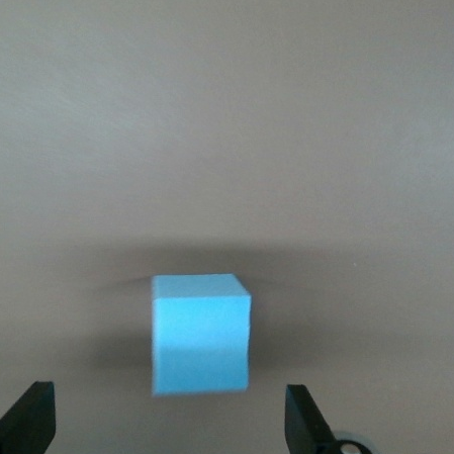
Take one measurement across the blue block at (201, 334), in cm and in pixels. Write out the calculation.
Real size ≈ 4.9 cm
Opposite edges: (153, 334), (249, 334)
Size in the image = 249 - 153 = 96 px
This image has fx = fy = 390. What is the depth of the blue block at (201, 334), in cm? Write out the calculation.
Distance from the camera = focal length × real size / size in the image = 390 × 4.9 / 96 = 19.9 cm
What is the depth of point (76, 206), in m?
0.254
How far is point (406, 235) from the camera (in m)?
0.281
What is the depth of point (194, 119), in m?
0.253
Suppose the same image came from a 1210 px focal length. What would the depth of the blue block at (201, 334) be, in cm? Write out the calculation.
Distance from the camera = focal length × real size / size in the image = 1210 × 4.9 / 96 = 61.8 cm
